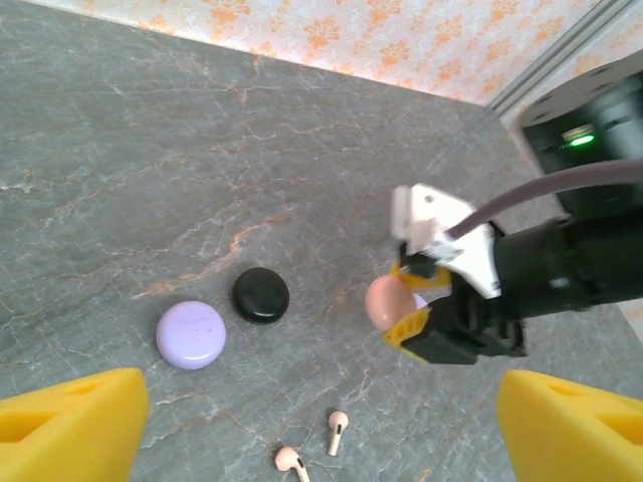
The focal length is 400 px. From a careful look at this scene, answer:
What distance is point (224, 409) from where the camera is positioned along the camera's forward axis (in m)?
0.286

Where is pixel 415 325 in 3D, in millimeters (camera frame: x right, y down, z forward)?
(71, 60, 282)

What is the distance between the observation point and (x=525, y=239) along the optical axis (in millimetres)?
248

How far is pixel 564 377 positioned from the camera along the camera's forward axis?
49.6 cm

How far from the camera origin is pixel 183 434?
0.265m

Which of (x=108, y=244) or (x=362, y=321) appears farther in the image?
(x=362, y=321)

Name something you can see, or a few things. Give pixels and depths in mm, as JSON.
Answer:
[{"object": "lavender case", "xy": [189, 334], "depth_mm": 280}, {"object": "pink earbuds", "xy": [339, 431], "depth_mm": 307}]

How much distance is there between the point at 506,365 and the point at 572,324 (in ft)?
0.609

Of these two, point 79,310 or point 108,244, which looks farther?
point 108,244

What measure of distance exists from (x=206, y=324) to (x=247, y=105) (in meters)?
0.277

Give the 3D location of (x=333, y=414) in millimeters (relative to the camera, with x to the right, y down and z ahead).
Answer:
(13, 139, 317)

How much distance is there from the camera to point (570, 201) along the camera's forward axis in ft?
0.675

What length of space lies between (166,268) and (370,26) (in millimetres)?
466

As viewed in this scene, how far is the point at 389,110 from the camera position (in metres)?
0.610

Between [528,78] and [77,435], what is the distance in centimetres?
93.3

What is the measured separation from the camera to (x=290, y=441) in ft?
0.975

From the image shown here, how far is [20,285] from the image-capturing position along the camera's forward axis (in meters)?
0.261

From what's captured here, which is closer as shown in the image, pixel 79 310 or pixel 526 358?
pixel 79 310
